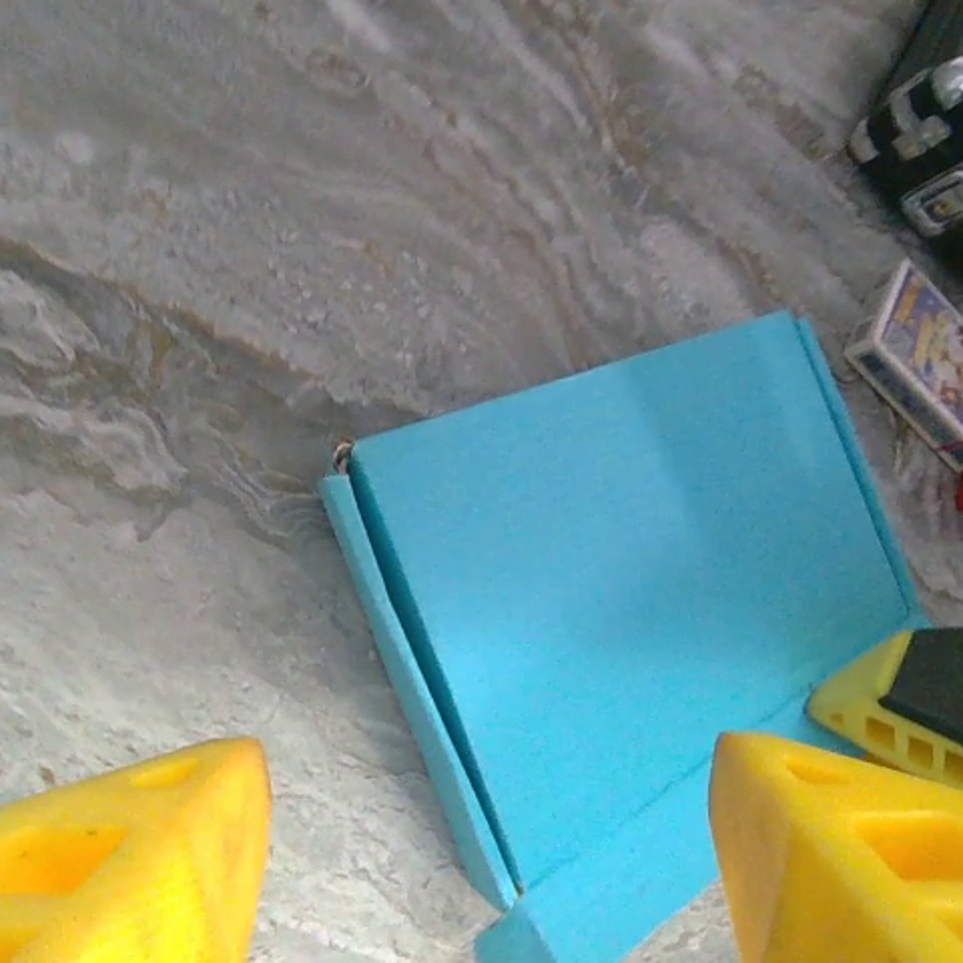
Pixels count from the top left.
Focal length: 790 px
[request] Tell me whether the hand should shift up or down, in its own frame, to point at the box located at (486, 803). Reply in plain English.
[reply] For pointing at the box located at (486, 803), the required vertical shift in gripper coordinates is down.
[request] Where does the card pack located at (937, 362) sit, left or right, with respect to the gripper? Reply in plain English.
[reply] Relative to the end effector, the card pack located at (937, 362) falls on the right.
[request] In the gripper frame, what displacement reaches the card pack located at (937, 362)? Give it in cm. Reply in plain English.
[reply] The fingertips will meet the card pack located at (937, 362) after a gripper-frame move of 21.1 cm to the right, 3.5 cm down and 28.7 cm forward.
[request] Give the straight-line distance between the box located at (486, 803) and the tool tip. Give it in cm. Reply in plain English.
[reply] The distance from the fingertips to the box located at (486, 803) is 13.3 cm.
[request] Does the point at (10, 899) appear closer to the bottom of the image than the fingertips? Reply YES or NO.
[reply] YES.
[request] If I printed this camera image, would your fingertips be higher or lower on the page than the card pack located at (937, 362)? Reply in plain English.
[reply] The fingertips are lower in the camera image.
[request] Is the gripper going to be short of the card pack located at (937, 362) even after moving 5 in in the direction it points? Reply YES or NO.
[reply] YES.
